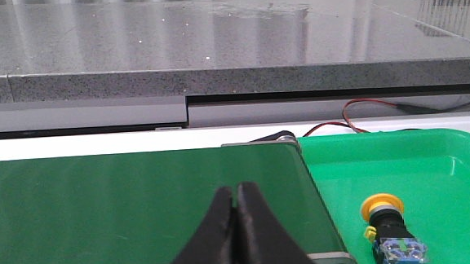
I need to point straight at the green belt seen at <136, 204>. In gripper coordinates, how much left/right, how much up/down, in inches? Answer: 3.2 in to the left, 4.6 in down
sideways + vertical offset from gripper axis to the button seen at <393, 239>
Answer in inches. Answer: 5.2 in to the right, 6.0 in down
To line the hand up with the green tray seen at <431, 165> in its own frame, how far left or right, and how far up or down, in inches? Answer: 9.4 in to the right, 6.7 in down
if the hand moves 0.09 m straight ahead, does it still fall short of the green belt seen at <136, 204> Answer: Yep
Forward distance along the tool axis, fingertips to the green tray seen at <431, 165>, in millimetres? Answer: About 342 mm
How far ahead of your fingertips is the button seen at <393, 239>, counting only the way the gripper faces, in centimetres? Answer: About 18.2 cm
